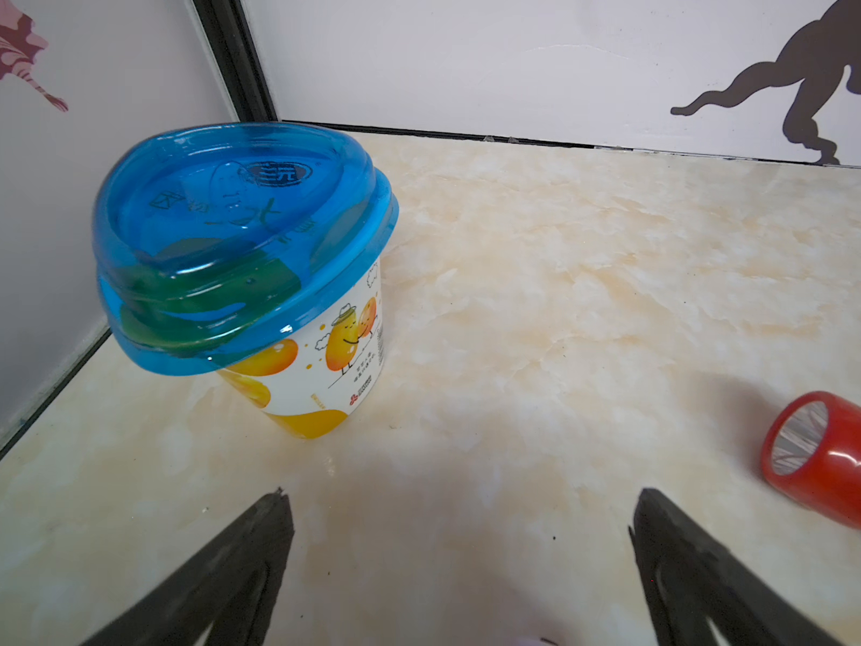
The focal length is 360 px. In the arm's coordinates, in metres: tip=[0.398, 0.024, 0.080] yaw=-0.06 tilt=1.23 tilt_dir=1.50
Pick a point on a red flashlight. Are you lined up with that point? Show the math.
Red flashlight: pixel (841, 461)
Going straight down, the gripper lands at: (451, 572)
Error right in the picture ≈ 0.149 m
Error up in the picture ≈ 0.028 m
Picture right, in the arm's axes = (cos(yaw), sin(yaw)) = (cos(-0.06), sin(-0.06)) = (0.998, -0.060)
Picture up, in the arm's axes = (-sin(yaw), cos(yaw)) = (0.060, 0.998)
Move = error right × picture right + error up × picture up = 0.149 × (0.998, -0.060) + 0.028 × (0.060, 0.998) = (0.150, 0.019) m
Target = tip + move = (0.398, 0.024) + (0.150, 0.019) = (0.548, 0.043) m
Distance to move = √(0.150² + 0.019²) = 0.151 m
Lined up (within 0.02 m)? 0.151 ≥ 0.02, so no
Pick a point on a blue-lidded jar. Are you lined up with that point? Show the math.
Blue-lidded jar: pixel (245, 218)
Going straight down, the gripper lands at: (451, 572)
Error right in the picture ≈ -0.066 m
Error up in the picture ≈ 0.067 m
Picture right, in the arm's axes = (cos(yaw), sin(yaw)) = (cos(-0.06), sin(-0.06)) = (0.998, -0.060)
Picture up, in the arm's axes = (-sin(yaw), cos(yaw)) = (0.060, 0.998)
Move = error right × picture right + error up × picture up = -0.066 × (0.998, -0.060) + 0.067 × (0.060, 0.998) = (-0.062, 0.071) m
Target = tip + move = (0.398, 0.024) + (-0.062, 0.071) = (0.336, 0.095) m
Distance to move = √((-0.062)² + 0.071²) = 0.094 m
Lined up (within 0.02 m)? 0.094 ≥ 0.02, so no
